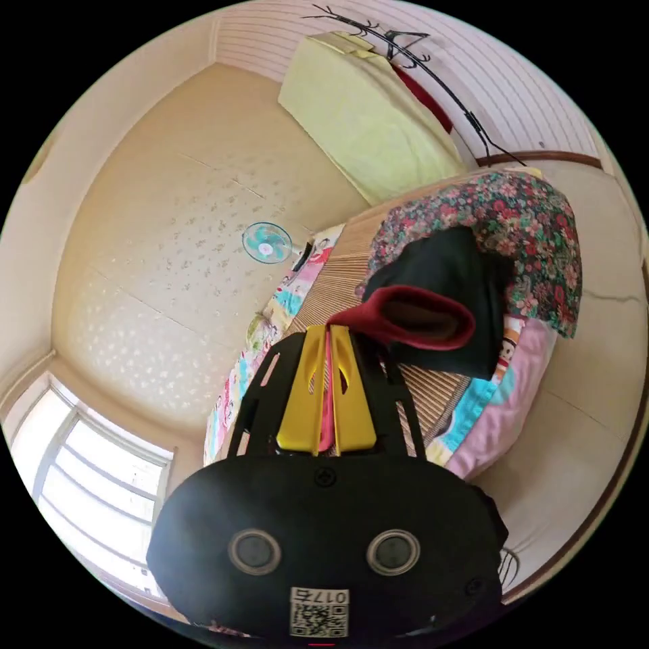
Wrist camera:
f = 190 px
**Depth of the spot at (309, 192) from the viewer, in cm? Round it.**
The depth is 149 cm.

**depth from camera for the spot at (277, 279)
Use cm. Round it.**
171 cm from the camera.

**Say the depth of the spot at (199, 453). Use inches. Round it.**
The camera is 67 in from the spot at (199, 453).

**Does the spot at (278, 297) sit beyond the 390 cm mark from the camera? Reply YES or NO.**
NO

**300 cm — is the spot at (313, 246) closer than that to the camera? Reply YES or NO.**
YES

